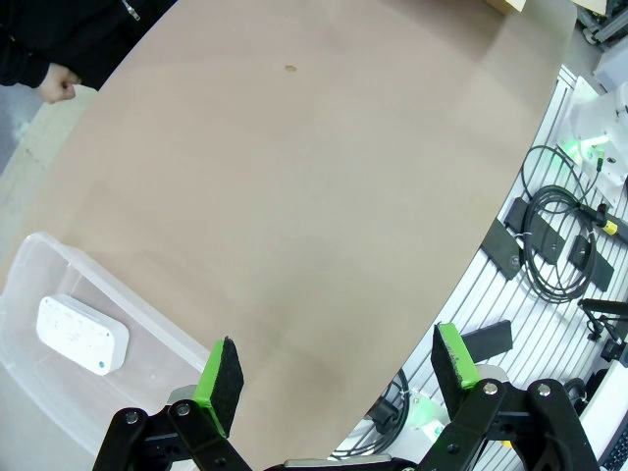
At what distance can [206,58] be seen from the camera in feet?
1.501

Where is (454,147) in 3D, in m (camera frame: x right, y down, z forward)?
(0.200, -0.131, 0.467)

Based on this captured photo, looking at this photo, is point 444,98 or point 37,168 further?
point 37,168

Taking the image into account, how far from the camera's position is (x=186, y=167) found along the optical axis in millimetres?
450

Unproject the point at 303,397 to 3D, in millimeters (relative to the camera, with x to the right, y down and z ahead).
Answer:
(-13, 212, 445)

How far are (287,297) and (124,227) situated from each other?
24.5cm

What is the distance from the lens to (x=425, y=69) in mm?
470

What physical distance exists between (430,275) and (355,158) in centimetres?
18.5

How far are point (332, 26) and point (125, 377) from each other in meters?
0.596

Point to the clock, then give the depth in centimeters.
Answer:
(83, 335), 38.5 centimeters

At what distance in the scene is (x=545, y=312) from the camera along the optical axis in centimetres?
61.7

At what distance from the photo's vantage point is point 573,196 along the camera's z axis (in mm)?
616

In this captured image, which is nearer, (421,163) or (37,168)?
(421,163)

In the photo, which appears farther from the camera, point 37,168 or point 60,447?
point 37,168

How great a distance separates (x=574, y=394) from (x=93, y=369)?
0.918 meters

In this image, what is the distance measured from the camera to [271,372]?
1.458 feet

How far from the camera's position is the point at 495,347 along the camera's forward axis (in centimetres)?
58.9

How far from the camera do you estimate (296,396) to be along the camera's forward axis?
1.459 ft
